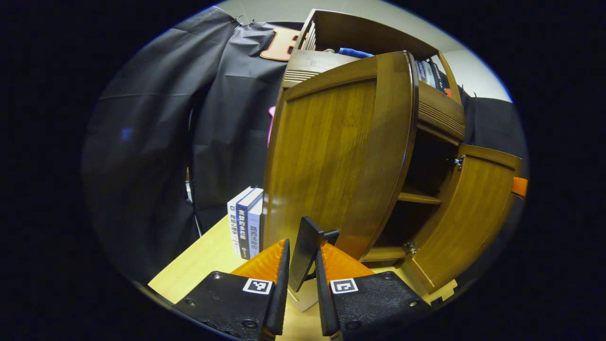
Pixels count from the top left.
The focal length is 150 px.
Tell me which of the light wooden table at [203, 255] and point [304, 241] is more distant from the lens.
Farther: the light wooden table at [203, 255]
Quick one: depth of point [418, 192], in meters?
I'd estimate 0.38 m.
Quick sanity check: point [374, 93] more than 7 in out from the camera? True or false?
False
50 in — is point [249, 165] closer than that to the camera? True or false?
True
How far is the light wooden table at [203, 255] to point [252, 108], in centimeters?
About 63 cm.
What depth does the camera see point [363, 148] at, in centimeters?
It's roughly 12 cm from the lens.
